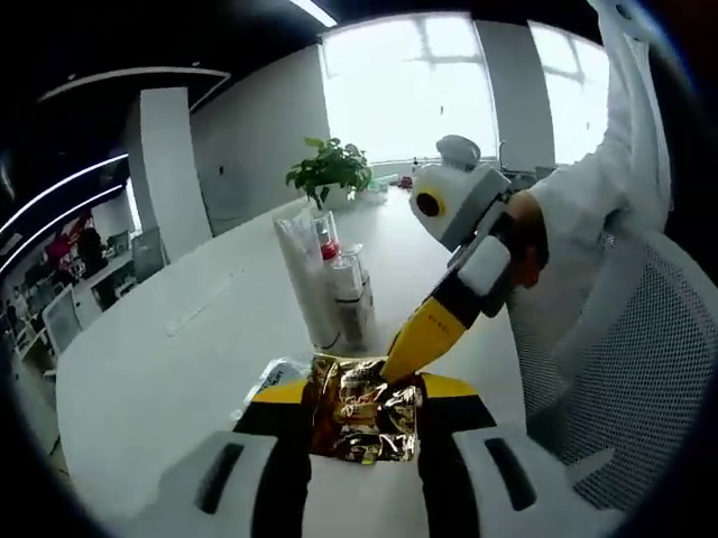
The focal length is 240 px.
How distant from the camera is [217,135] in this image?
2.451 m

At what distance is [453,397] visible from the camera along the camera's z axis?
8.2 cm

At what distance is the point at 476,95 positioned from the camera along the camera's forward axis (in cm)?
168.0

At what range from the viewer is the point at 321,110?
6.930 ft

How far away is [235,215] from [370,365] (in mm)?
3463

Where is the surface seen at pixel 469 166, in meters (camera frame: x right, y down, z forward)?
(0.086, -0.084, 0.167)

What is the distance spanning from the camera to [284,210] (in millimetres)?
1330

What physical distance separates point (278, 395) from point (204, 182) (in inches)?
151.76

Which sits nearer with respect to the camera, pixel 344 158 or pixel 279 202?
pixel 344 158

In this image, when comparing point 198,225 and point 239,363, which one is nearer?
point 239,363

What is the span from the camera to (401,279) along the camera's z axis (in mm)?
425

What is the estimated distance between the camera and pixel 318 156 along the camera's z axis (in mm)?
958

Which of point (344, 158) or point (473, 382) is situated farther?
point (344, 158)

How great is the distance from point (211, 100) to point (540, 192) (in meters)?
3.972

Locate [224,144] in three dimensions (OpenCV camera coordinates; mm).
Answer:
(-1900, -1711, 2489)

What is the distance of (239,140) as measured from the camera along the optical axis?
243.4cm

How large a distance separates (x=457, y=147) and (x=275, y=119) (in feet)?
9.460

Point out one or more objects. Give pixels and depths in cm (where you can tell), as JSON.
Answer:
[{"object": "gold foil packet", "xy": [362, 409], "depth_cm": 10.4}, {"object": "plant", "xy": [328, 169], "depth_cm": 93.3}, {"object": "white table", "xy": [157, 359]}, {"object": "windows", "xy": [449, 85]}]
